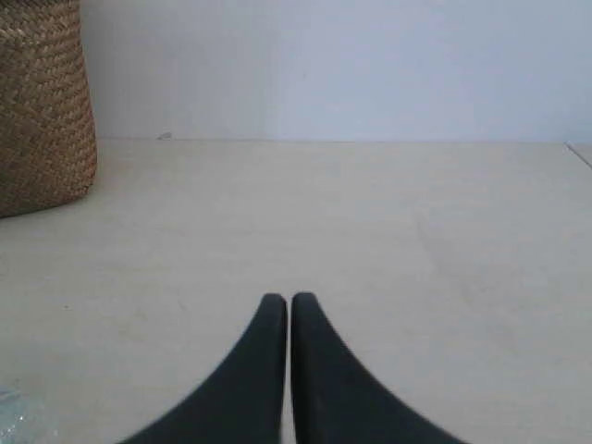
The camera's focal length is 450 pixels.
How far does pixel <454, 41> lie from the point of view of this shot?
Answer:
Maybe 0.609 metres.
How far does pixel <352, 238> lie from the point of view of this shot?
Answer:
Maybe 0.467 metres.
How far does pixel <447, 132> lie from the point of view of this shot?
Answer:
Maybe 0.678 metres.
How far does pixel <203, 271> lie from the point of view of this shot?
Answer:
Maybe 0.422 metres.
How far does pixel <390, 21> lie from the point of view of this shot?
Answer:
Maybe 0.600 metres.
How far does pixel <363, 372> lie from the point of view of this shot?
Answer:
Maybe 0.080 metres.
